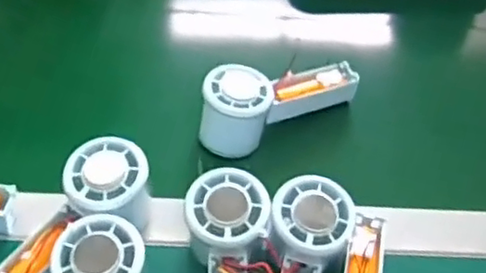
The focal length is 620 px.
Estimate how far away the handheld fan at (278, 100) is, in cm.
54.0
